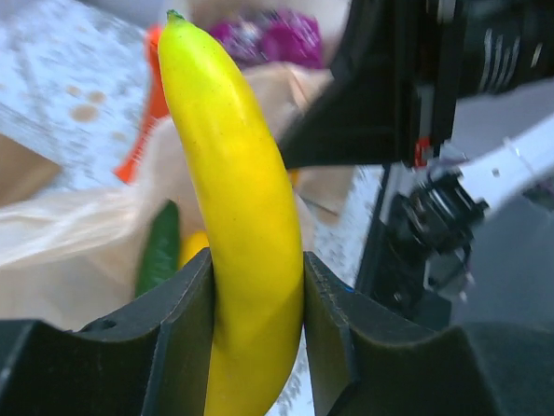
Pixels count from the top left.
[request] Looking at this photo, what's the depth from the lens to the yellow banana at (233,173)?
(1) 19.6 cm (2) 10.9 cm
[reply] 2
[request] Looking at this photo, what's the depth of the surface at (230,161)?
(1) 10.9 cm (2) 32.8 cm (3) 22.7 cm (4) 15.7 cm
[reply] 1
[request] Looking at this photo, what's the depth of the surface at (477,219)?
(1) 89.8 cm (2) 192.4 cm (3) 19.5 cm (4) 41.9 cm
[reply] 4
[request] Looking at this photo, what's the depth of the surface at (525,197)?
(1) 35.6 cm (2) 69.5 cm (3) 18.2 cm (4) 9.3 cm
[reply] 2
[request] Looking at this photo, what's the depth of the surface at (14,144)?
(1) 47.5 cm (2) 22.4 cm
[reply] 1
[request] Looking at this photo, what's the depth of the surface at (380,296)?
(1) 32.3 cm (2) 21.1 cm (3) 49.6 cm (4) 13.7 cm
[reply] 3
